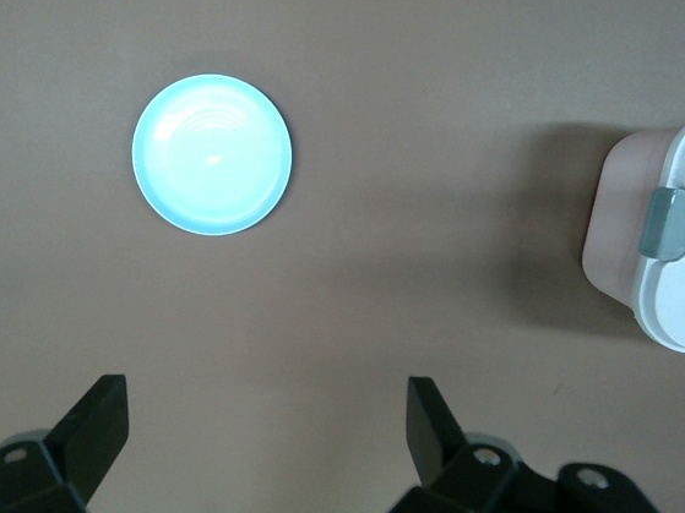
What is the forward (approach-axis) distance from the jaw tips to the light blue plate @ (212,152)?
41.0 cm
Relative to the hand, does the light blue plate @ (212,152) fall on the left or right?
left
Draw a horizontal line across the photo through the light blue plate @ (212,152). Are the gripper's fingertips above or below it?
below
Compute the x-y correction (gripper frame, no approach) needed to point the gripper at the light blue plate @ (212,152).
left by 9.0 cm, then up by 11.2 cm
